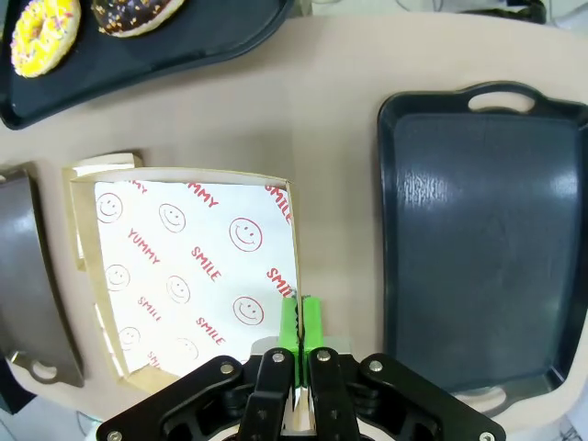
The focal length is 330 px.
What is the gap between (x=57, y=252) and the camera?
424mm

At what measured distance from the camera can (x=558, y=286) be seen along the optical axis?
327 mm

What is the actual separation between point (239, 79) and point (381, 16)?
0.17 m

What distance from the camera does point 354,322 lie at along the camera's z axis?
1.247 ft

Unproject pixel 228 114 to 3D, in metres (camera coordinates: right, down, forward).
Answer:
(-0.073, -0.125, 0.346)

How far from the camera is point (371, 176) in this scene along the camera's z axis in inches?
13.42

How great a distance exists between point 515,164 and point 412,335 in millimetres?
232

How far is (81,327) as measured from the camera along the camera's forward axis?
0.45 m

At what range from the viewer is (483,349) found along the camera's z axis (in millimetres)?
360

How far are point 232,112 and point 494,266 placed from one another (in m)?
0.34

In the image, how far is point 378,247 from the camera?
0.36 meters

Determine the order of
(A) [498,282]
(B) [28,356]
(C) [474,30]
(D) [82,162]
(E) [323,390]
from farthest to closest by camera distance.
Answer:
(B) [28,356], (D) [82,162], (A) [498,282], (C) [474,30], (E) [323,390]

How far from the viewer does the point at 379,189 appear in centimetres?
34.3

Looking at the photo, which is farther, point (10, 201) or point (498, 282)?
point (10, 201)

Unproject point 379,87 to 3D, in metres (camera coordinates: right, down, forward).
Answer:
(0.089, -0.146, 0.319)

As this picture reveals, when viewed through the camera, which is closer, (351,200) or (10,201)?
(351,200)

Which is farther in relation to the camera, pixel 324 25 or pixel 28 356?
pixel 28 356

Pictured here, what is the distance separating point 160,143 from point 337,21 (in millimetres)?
245

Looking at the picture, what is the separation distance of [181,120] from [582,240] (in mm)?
515

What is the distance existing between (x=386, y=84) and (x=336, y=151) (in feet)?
0.30

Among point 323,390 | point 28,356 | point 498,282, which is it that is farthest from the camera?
point 28,356

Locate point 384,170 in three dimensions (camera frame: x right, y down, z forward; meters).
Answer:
(0.089, -0.057, 0.319)

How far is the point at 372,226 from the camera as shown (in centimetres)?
35.2
